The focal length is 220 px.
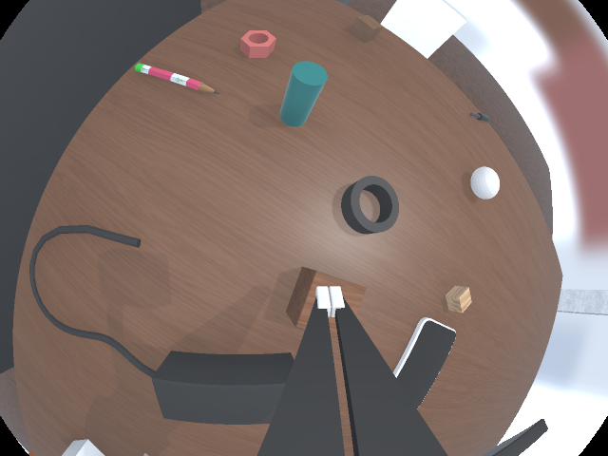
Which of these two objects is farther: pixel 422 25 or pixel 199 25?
pixel 422 25

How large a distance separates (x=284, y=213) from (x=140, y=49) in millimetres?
507

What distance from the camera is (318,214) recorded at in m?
0.18

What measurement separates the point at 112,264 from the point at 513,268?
0.54m

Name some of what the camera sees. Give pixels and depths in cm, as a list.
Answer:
- cylinder (302, 92): 13.6 cm
- pencil (174, 78): 15.1 cm
- cube (458, 298): 18.9 cm
- phone (424, 358): 18.5 cm
- block (307, 296): 13.2 cm

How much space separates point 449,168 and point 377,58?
173 millimetres

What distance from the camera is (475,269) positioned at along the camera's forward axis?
227 mm

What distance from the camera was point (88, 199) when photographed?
13.0 centimetres

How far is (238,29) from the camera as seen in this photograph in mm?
180

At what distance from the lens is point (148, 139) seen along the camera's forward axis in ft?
0.49

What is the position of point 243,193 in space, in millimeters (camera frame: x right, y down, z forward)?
(-47, -27, 167)

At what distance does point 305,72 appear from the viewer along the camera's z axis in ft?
0.42

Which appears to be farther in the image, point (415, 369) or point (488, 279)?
point (488, 279)

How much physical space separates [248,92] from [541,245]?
2.214 ft

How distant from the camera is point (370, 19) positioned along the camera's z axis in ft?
0.65

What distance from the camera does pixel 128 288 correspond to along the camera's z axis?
13.5 cm

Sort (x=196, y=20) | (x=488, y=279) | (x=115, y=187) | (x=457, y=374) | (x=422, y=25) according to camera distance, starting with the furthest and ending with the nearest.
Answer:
(x=422, y=25) > (x=488, y=279) > (x=457, y=374) > (x=196, y=20) > (x=115, y=187)

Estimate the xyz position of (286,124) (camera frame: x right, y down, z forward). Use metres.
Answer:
(-0.015, -0.091, 0.181)
